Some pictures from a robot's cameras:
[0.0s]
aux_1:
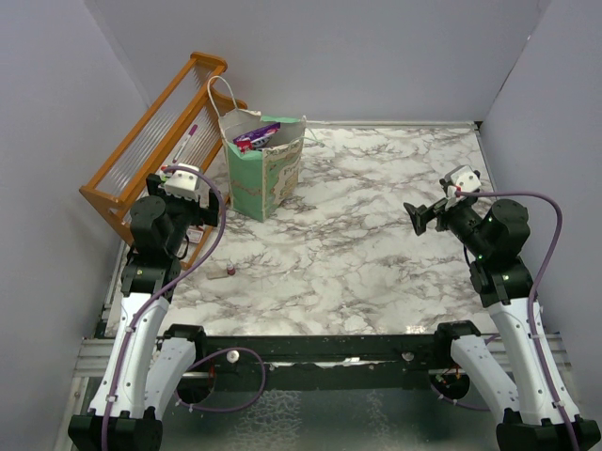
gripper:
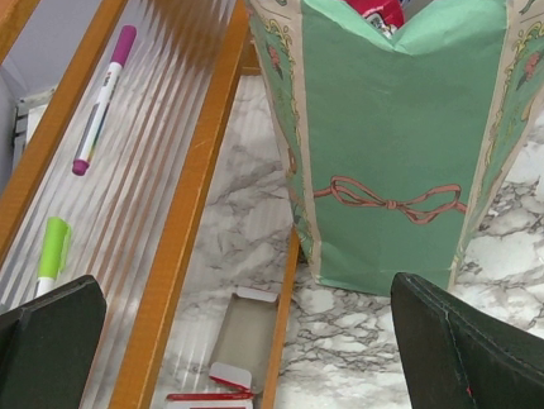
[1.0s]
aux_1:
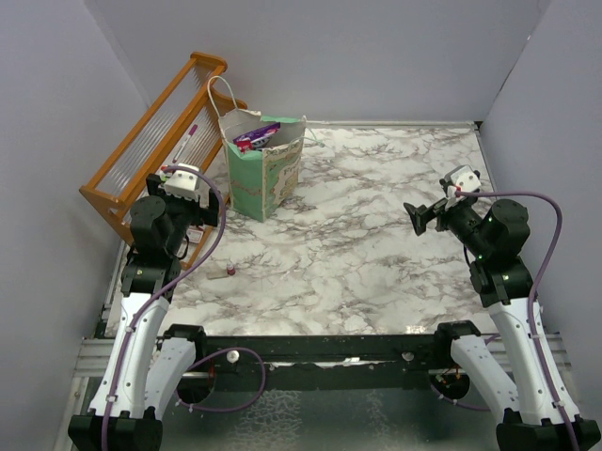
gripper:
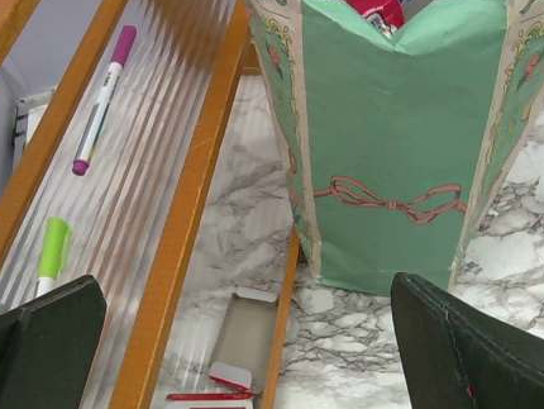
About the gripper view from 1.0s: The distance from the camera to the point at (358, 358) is 15.4 inches.
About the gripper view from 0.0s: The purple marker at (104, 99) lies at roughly 14.2 inches from the camera.
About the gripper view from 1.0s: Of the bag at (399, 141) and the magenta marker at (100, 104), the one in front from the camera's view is the bag.
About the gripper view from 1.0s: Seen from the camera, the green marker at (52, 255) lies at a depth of 11.7 inches.
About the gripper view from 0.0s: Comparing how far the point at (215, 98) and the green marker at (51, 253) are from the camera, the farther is the point at (215, 98).
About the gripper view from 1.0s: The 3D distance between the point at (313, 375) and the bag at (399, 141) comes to 8.2 inches.
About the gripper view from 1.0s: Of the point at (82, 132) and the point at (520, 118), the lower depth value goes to the point at (520, 118).
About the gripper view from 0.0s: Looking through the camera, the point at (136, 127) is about 14.2 inches away.
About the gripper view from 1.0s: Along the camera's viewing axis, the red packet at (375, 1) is 11.0 inches out.
